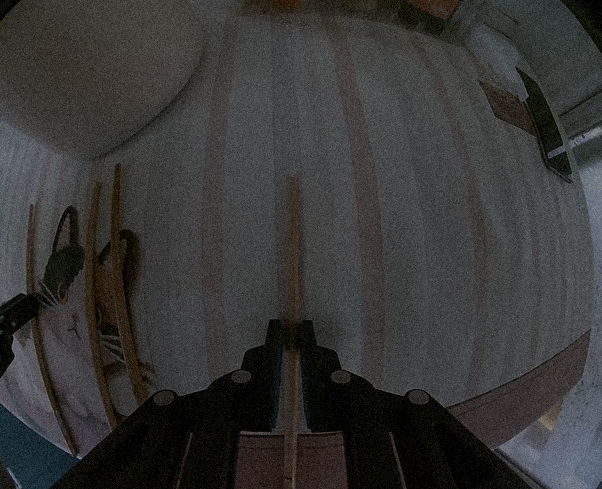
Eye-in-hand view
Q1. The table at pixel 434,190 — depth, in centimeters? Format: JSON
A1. {"estimate_cm": 13.5}

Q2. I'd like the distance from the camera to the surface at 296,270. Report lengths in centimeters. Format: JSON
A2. {"estimate_cm": 12.2}

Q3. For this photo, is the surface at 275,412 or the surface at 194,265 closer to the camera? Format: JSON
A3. {"estimate": "surface at 275,412"}

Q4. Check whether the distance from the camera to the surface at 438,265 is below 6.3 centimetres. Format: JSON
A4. {"estimate": false}

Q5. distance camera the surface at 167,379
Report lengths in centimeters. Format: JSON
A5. {"estimate_cm": 10.9}

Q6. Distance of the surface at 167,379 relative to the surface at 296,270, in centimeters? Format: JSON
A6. {"estimate_cm": 9.4}

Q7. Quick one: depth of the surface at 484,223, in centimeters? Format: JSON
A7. {"estimate_cm": 13.6}

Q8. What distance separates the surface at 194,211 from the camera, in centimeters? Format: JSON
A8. {"estimate_cm": 12.2}

